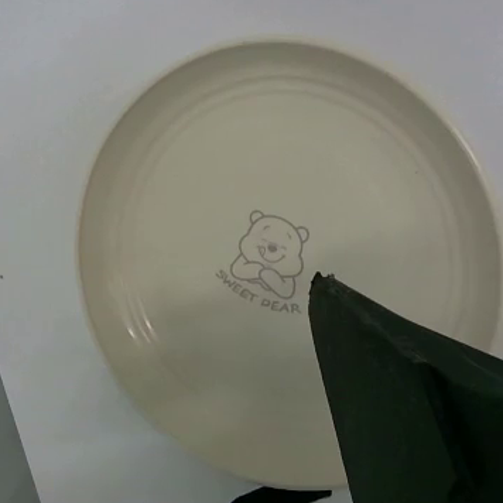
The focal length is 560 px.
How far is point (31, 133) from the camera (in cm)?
33.0
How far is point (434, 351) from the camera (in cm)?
9.1
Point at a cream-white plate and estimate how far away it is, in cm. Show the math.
Location: (274, 163)
Edges: (132, 396), (430, 109)
Apparent size = √((430 - 132)² + (396 - 109)²) = 414 px
Real size ≈ 20.3 cm
Distance = focal length × real size / apparent size = 560 × 20.3 / 414 = 27.5 cm
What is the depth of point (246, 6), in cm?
25.3
